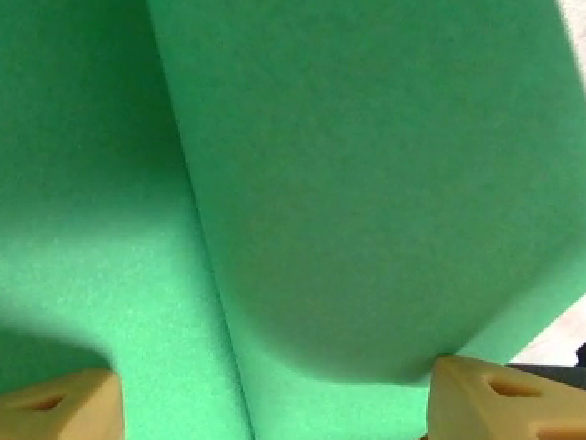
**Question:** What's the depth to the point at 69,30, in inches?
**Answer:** I'd say 2.6 in.

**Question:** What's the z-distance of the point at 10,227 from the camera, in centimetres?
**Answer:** Approximately 7.2 cm.

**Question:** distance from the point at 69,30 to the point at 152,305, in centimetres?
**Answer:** Just about 4.2 cm.

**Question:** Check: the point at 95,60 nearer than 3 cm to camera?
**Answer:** no

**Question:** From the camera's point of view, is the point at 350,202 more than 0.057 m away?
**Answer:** yes

